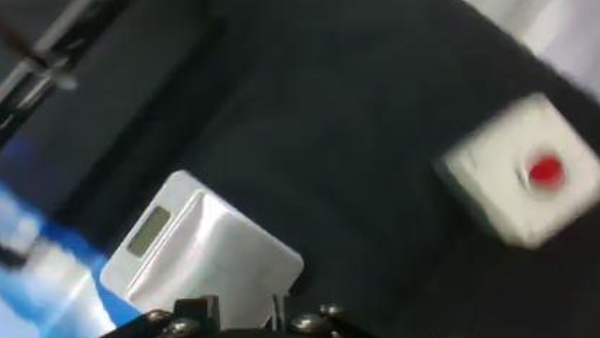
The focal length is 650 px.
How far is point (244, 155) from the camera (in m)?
0.49
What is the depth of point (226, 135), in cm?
49.8
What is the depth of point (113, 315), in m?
0.48
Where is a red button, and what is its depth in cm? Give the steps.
Position in the image: (545, 173)
Endpoints: (546, 153), (546, 189)
Size in the image = 189 - 153 = 36 px
Physical size ≈ 2.5 cm
Depth = focal length × physical size / size in the image = 650 × 2.5 / 36 = 45.1 cm
